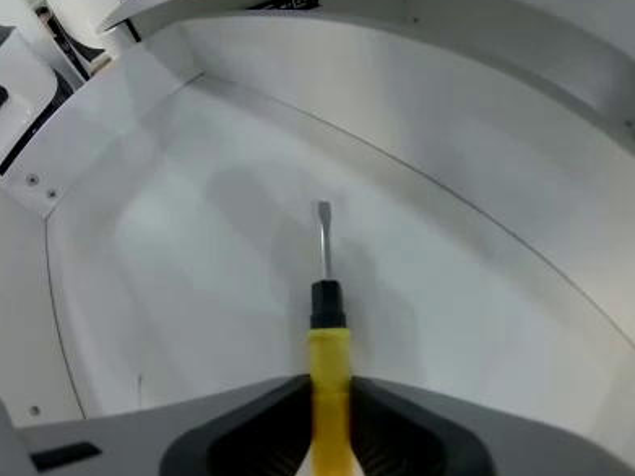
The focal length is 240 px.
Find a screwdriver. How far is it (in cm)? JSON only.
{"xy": [328, 333], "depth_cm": 10.6}
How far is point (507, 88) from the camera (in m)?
0.067
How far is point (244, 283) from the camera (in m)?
0.132
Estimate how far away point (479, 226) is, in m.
0.123
